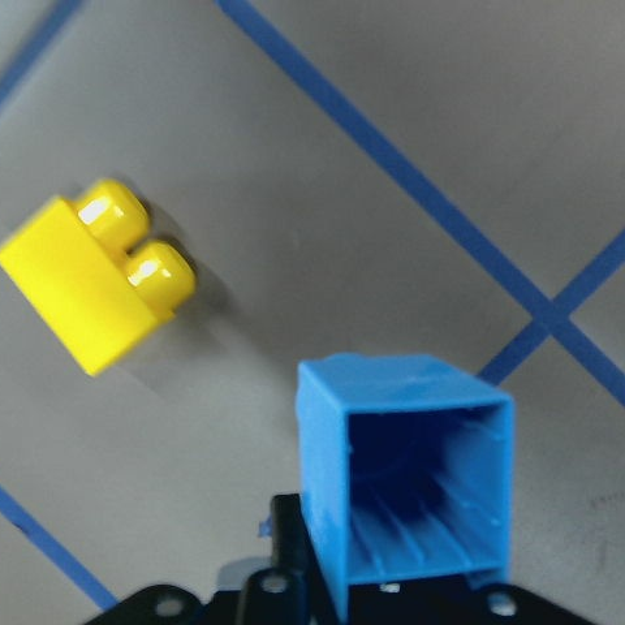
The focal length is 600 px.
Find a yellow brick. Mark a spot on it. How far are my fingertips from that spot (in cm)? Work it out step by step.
Where the fingertips would meet: at (322, 531), depth ≈ 16.0 cm
Yellow brick: at (97, 280), depth ≈ 24.2 cm
Forward = object depth - fingertip depth = 24.2 - 16.0 = 8.2 cm
Right of the fingertips ≈ -8.4 cm
Down from the fingertips ≈ -7.1 cm
Total distance = sqrt(forward^2 + right^2 + down^2) = sqrt(8.2^2 + (-8.4)^2 + (-7.1)^2) = 13.7 cm
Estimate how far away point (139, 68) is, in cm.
26.0
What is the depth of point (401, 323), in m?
0.264
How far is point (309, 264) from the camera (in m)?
0.264
